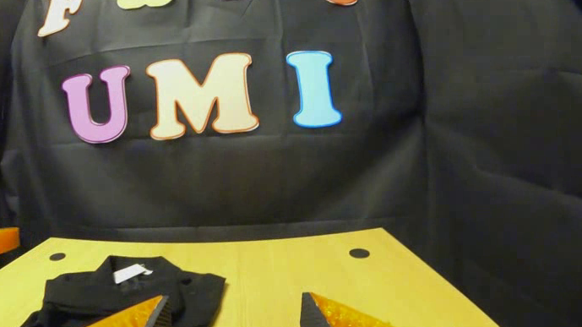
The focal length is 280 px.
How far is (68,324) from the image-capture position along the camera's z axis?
0.26 metres

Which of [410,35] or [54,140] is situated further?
[410,35]

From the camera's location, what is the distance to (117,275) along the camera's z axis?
1.510ft

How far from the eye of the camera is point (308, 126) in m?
0.93

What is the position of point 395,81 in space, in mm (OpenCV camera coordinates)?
(411, -357, 976)

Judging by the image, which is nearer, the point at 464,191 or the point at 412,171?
the point at 464,191

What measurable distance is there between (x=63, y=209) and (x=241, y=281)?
0.82 meters

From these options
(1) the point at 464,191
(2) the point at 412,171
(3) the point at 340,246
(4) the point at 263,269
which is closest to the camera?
(4) the point at 263,269

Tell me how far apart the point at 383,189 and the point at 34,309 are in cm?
112.0

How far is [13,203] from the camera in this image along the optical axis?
0.70 m

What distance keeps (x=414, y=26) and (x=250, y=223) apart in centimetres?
115.2

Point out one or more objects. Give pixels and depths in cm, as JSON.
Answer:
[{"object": "white neck tag", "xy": [132, 273], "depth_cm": 47.8}]

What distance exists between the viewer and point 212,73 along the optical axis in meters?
0.86

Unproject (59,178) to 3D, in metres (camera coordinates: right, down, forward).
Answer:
(-0.853, 0.035, 0.777)

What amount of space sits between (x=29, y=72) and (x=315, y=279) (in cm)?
130.3

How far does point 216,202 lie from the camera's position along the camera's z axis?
908 mm

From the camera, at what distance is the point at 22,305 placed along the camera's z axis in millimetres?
270

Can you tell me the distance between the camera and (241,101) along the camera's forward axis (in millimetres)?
881
